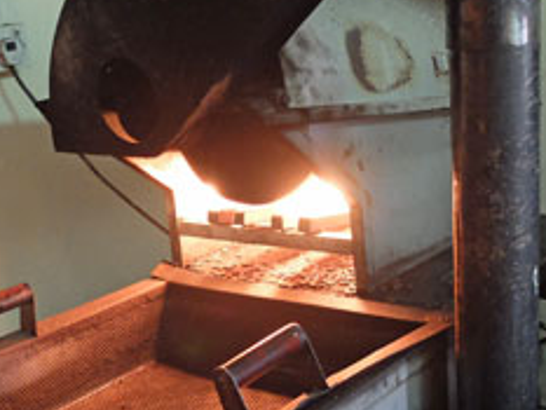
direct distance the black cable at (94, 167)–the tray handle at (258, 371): 1.05m
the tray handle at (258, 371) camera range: 1.34m
